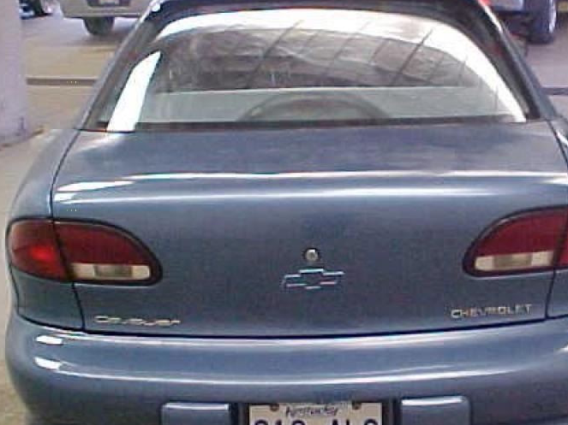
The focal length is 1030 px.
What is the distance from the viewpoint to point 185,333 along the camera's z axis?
2.33m

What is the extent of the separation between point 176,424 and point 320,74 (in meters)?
1.22

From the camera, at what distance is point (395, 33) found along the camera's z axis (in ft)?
10.2

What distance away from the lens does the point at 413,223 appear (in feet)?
7.37

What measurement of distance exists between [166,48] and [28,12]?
15.2m

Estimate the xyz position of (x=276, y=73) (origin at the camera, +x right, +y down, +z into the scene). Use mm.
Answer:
(-22, -413, 3053)

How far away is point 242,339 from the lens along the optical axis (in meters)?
2.31

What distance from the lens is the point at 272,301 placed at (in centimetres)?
228

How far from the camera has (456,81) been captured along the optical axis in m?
2.95

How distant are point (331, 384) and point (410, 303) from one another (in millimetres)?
257

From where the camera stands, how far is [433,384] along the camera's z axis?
221 centimetres

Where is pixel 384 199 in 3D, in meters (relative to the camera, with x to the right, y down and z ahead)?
(0.22, -0.03, 2.25)

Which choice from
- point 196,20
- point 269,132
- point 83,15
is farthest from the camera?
point 83,15

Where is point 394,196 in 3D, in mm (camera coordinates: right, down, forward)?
(244, -36, 2258)

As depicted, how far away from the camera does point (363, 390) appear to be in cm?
221

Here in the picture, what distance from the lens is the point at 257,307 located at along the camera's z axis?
2292 mm

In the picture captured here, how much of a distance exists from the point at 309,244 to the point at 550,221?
556 millimetres

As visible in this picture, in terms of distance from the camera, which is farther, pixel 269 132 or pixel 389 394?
pixel 269 132

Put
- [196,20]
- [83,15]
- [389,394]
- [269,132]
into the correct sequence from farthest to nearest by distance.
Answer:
[83,15]
[196,20]
[269,132]
[389,394]

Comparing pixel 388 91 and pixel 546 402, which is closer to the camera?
pixel 546 402

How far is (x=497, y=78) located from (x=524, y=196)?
0.77m

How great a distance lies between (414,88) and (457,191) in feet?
2.39

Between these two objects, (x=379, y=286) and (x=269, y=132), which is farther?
(x=269, y=132)
